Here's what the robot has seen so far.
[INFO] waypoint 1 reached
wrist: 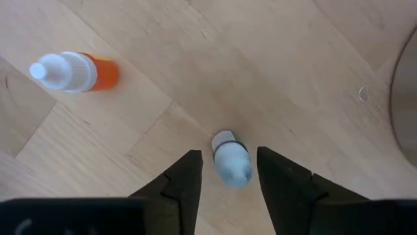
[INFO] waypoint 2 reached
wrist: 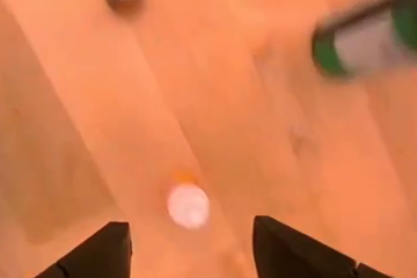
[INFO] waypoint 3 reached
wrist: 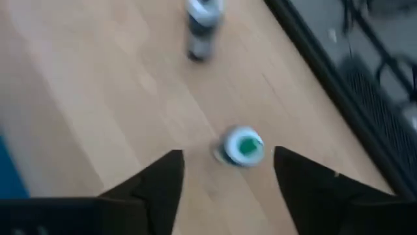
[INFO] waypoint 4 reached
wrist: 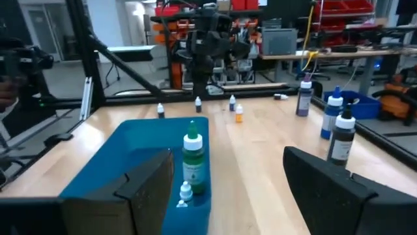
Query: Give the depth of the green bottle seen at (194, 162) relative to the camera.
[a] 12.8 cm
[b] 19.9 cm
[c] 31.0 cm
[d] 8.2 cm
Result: c
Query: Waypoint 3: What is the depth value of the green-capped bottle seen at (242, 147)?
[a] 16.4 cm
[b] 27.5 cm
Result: a
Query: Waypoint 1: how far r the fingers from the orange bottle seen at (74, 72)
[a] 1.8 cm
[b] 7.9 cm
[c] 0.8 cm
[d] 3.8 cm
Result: b
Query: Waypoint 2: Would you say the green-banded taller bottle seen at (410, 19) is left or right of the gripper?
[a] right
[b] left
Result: a
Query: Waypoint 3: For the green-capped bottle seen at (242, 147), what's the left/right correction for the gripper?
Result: Right by 1.5 cm
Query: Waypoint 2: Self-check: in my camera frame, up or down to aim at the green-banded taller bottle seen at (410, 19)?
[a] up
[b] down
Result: a
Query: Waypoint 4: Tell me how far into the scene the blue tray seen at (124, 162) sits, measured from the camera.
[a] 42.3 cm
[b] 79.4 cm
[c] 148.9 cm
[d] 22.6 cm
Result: a
